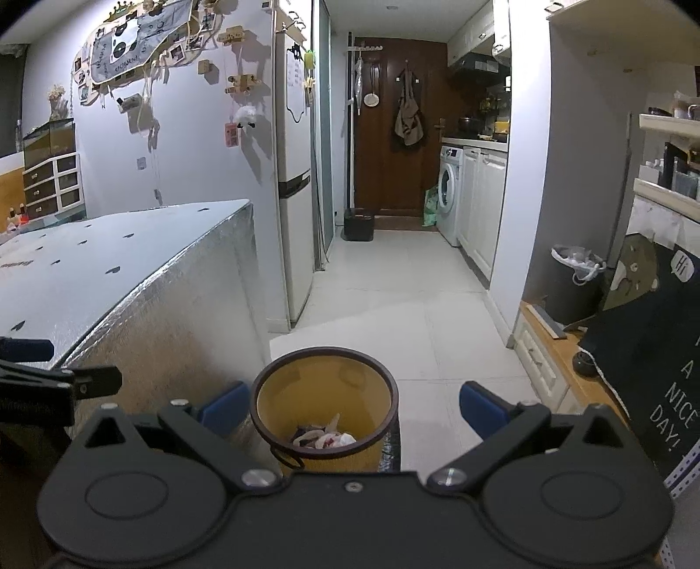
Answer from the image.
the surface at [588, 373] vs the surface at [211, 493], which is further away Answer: The surface at [588, 373]
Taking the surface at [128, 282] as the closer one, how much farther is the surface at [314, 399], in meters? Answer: 0.313 metres
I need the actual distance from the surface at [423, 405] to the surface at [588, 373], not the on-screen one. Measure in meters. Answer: 0.614 metres
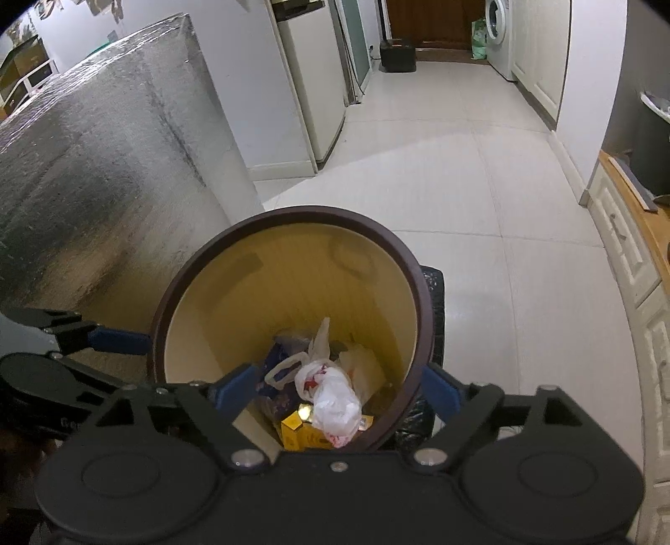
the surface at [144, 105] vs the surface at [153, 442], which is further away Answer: The surface at [144, 105]
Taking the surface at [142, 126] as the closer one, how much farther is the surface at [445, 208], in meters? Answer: 0.702 metres
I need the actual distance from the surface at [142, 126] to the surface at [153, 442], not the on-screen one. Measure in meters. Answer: 0.374 metres
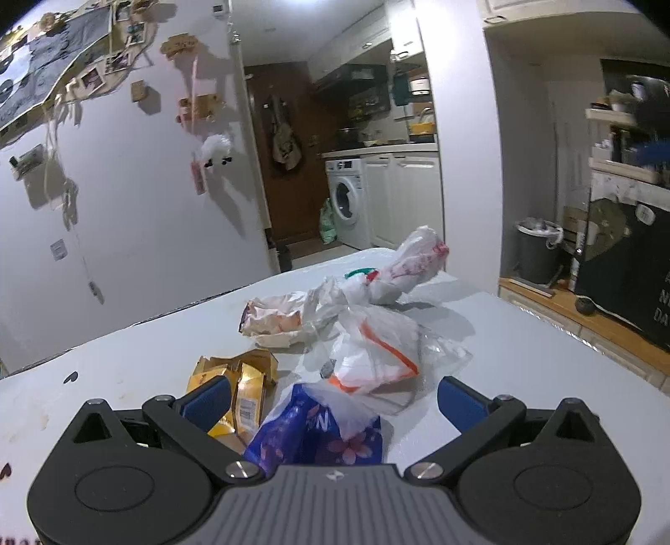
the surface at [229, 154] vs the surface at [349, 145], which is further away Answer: The surface at [349, 145]
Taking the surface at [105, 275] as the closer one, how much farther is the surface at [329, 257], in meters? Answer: 2.002 metres
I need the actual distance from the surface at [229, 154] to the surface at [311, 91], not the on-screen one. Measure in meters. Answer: 2.565 metres
